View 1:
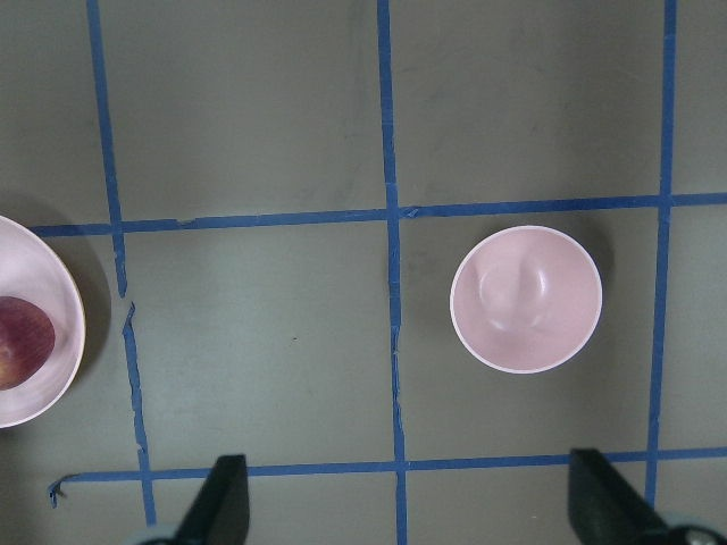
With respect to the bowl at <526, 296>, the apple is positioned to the left in the frame.
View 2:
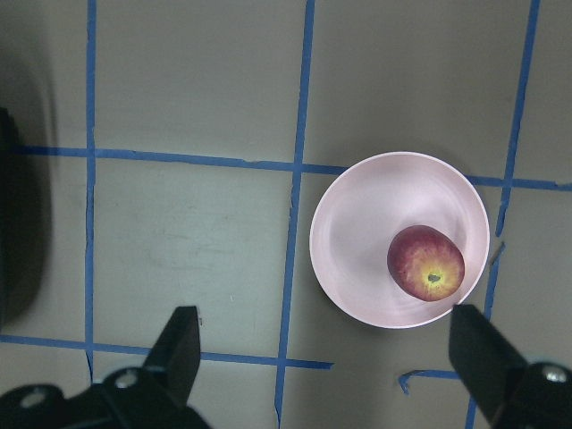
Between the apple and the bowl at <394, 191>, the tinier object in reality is the apple.
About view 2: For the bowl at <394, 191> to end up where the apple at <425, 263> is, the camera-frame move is 0.015 metres right, 0.067 metres down and 0.054 metres back.
